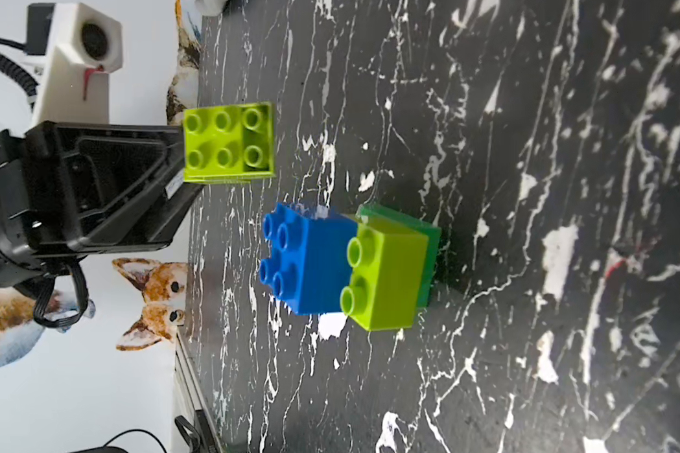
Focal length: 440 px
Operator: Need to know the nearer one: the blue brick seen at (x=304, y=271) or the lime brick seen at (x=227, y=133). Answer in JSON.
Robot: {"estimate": "blue brick"}
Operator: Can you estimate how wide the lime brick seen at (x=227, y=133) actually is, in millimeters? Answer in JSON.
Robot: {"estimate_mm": 42}
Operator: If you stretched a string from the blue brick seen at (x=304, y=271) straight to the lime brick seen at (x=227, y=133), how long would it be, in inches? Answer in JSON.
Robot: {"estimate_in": 3.9}
